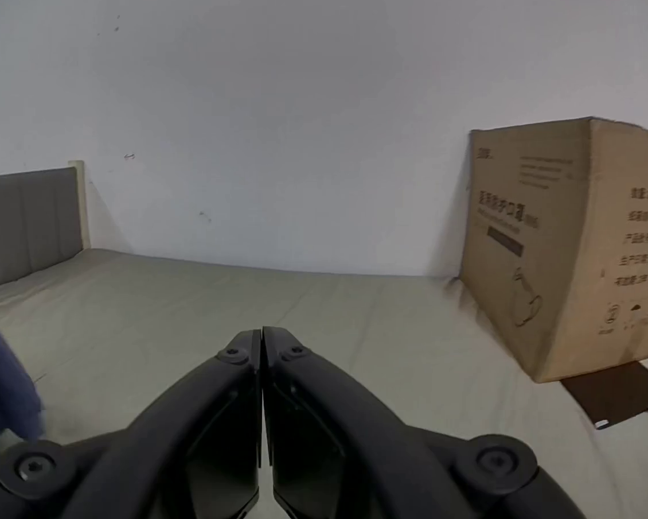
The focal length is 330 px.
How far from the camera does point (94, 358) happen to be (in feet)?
1.797

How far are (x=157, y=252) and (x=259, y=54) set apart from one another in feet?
2.843

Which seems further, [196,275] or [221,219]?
[221,219]

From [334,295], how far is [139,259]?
2.439 ft

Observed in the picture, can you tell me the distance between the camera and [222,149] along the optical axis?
3.447 ft

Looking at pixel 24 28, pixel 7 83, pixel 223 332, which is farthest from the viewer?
pixel 7 83

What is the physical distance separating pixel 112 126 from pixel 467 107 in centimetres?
135.2

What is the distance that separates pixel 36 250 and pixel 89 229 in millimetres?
329

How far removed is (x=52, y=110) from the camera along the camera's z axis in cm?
101.4

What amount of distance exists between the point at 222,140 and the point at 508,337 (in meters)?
1.058

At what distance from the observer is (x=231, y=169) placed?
1072 mm

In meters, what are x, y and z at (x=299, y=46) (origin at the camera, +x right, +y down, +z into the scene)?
(-0.061, -0.697, 0.920)

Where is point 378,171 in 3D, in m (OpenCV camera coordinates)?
(0.187, -0.284, 1.050)

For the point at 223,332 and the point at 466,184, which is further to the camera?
the point at 466,184

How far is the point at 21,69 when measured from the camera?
939mm

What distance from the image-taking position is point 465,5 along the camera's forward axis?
32.67 inches

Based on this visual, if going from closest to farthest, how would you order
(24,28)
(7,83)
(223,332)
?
1. (223,332)
2. (24,28)
3. (7,83)

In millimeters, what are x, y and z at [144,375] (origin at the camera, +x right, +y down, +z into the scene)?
(-327, 238, 544)

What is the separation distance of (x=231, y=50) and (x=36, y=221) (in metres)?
0.963

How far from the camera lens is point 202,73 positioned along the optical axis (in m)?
0.961

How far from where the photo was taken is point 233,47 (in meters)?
0.926

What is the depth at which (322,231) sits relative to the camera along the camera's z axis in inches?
44.30
